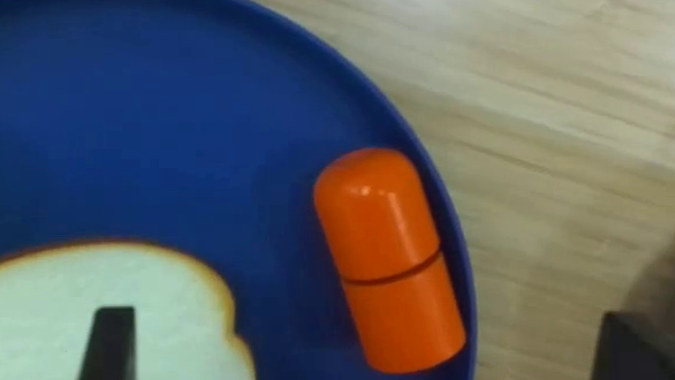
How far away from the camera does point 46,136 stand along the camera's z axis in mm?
258

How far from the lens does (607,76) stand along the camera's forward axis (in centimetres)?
29.1

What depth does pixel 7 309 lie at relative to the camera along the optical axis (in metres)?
0.245

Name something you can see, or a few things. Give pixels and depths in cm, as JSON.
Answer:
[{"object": "blue plate", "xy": [122, 95], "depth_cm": 25.9}]

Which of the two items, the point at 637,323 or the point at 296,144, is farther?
the point at 296,144

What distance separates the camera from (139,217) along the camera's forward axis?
0.885 feet

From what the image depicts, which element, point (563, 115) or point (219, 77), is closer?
point (219, 77)

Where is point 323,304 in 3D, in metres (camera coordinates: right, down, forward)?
(-0.005, 0.039, 0.286)

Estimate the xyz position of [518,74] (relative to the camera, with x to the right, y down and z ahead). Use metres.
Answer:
(0.057, -0.037, 0.285)

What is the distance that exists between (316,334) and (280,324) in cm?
1.3

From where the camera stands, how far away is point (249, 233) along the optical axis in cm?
27.7

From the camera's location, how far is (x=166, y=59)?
257 mm

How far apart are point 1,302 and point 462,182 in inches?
6.07

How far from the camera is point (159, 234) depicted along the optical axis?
10.71 inches

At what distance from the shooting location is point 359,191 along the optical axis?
9.92 inches

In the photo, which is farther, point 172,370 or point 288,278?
point 288,278

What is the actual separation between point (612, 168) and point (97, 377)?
218 millimetres

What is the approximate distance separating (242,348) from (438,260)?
0.067 metres
